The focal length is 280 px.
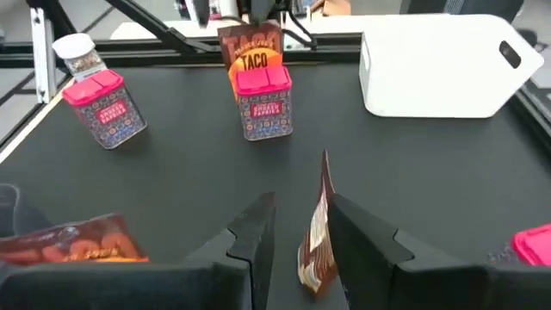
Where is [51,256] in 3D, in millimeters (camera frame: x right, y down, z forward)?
(-141, 63, 173)

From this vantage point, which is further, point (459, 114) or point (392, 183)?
point (459, 114)

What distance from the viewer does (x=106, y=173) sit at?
355 mm

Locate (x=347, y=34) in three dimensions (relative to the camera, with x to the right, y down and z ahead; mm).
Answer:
(133, -227, 518)

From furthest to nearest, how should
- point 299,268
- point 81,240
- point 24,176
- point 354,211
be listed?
point 24,176 → point 299,268 → point 81,240 → point 354,211

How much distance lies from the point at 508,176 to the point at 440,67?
0.487ft

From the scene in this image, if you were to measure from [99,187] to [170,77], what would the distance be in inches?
9.34

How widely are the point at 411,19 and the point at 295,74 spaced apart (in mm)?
193

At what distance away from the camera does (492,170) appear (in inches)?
12.76

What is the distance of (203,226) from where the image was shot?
29.8 centimetres

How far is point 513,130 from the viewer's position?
0.36m

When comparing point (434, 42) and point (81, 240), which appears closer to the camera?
point (81, 240)

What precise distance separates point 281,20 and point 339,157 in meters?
0.29

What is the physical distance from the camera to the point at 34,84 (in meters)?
0.51

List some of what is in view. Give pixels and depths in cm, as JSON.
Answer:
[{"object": "pink box", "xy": [264, 102], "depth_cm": 33.7}, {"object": "brown packet", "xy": [255, 50], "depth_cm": 34.5}]

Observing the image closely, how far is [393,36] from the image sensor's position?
0.43 meters

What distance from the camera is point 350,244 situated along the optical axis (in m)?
0.08

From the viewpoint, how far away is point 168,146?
1.252 ft
